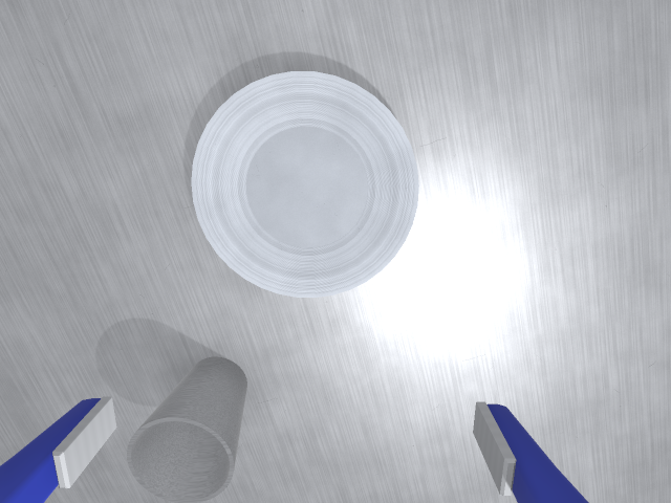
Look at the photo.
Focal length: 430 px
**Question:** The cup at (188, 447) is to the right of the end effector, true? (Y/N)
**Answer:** N

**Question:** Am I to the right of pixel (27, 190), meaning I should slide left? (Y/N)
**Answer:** Y

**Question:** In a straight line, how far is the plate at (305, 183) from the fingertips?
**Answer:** 24.1 centimetres

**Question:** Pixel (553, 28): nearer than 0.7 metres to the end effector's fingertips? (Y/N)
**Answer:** Y

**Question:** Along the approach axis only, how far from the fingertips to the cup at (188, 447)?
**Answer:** 20.5 centimetres

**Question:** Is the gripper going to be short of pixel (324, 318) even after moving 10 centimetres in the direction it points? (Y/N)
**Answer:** Y

